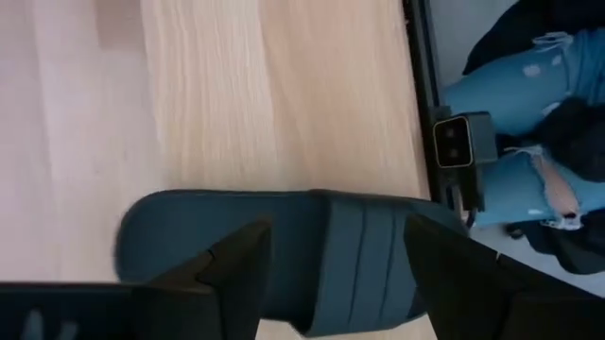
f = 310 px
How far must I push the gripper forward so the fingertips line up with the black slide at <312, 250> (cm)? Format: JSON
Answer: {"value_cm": 6.6}
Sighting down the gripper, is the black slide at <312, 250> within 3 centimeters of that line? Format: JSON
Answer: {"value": false}
